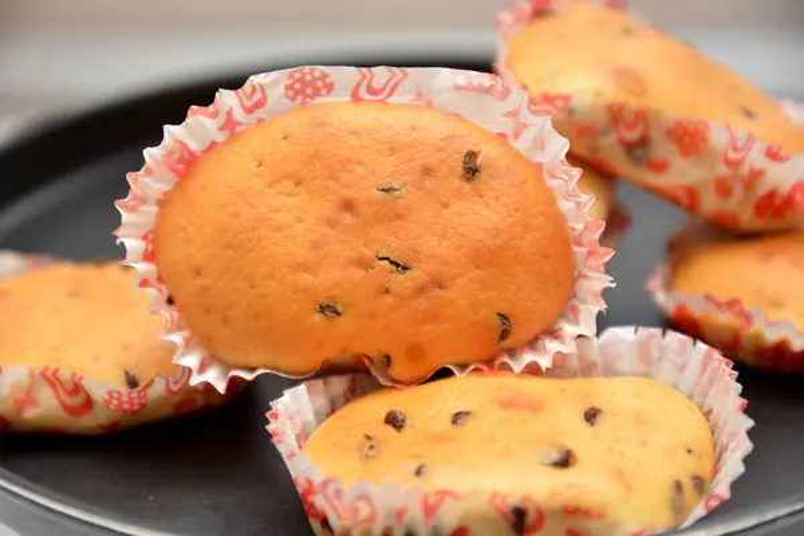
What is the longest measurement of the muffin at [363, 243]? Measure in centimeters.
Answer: 7 centimeters
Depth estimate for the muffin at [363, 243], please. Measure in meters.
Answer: 0.29 meters
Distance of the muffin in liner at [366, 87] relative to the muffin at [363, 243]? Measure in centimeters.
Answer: 3 centimeters
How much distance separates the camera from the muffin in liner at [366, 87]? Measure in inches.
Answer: 12 inches
